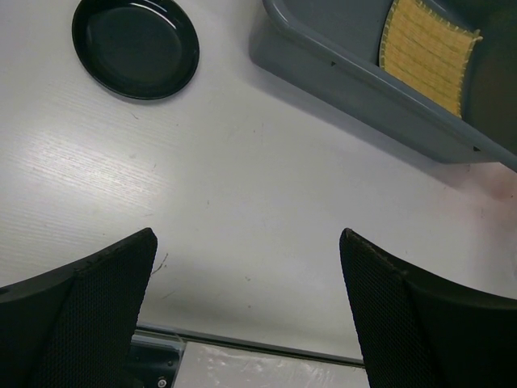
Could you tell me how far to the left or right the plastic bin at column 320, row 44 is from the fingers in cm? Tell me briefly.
I'd say 7.1 cm right.
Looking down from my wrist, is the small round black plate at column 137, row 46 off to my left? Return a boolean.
true
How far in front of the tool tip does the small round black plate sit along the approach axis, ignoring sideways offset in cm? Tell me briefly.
About 31.7 cm.
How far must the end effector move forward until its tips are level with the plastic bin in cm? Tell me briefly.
Around 26.3 cm to go.
